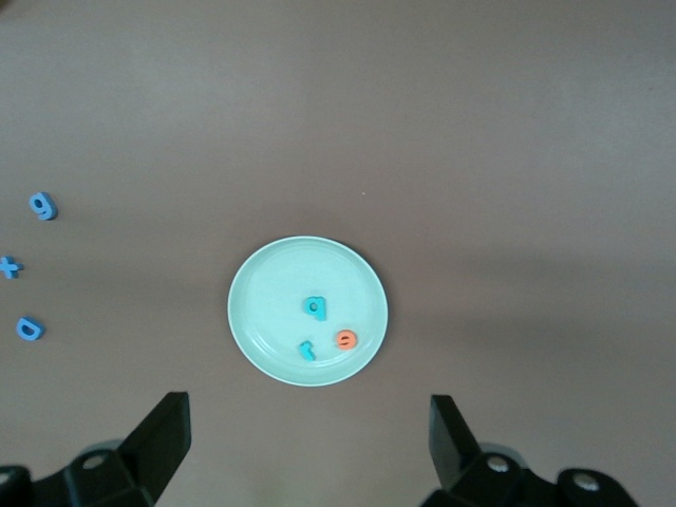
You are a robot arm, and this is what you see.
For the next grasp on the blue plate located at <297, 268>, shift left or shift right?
left
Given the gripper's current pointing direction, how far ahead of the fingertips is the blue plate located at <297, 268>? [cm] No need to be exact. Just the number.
35
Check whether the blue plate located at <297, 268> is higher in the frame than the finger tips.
yes
